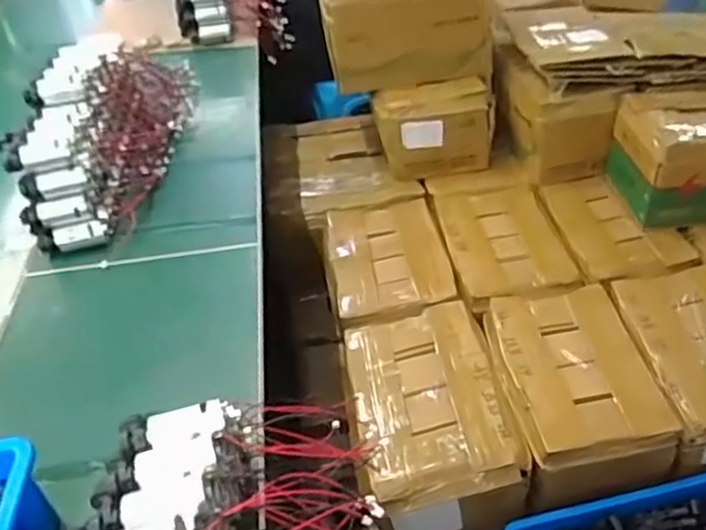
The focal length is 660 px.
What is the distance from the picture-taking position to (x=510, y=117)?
4.956ft

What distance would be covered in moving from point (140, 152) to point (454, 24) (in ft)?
2.18

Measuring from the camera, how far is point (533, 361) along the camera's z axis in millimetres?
1042

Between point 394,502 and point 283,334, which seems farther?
point 283,334

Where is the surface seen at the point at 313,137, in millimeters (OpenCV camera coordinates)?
(-87, -324, 1785)

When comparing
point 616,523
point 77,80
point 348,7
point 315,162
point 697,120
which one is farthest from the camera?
point 315,162

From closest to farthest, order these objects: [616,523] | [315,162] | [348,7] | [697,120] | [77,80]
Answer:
[616,523], [77,80], [697,120], [348,7], [315,162]

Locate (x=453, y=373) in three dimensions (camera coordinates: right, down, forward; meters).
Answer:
(0.165, 0.177, 1.044)

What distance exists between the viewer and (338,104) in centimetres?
208.4

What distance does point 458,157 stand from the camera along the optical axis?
151.4 centimetres

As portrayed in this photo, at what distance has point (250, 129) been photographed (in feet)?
4.07

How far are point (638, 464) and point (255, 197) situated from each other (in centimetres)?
72.5

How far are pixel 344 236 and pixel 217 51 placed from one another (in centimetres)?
51.9

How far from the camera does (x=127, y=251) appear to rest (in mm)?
965

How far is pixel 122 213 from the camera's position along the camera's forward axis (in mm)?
1023

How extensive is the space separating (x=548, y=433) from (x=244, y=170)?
2.111ft

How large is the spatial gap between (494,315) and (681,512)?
0.45 meters

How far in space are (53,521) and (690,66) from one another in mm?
1268

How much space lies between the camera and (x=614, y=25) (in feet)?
4.77

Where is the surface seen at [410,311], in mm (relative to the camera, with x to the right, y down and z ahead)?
(107, 85, 1170)

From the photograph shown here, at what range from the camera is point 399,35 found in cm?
140.1

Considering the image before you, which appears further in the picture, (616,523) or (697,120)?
(697,120)

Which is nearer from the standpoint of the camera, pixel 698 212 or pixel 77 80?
pixel 77 80
